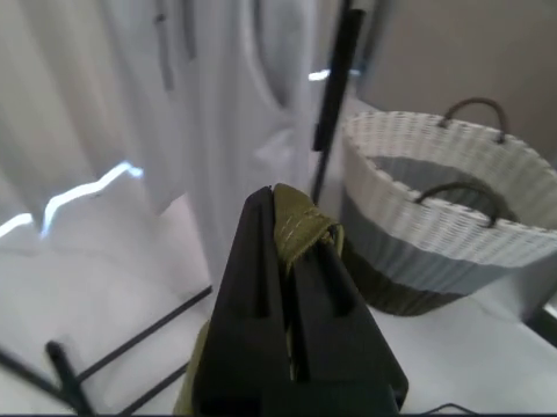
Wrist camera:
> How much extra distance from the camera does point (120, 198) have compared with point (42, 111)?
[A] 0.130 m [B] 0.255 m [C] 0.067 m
B
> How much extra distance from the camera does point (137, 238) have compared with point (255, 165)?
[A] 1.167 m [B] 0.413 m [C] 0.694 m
C
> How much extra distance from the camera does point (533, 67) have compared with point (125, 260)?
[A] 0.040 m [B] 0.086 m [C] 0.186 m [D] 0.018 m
C
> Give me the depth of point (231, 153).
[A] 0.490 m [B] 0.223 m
A
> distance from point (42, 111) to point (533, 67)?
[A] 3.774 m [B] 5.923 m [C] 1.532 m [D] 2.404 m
C
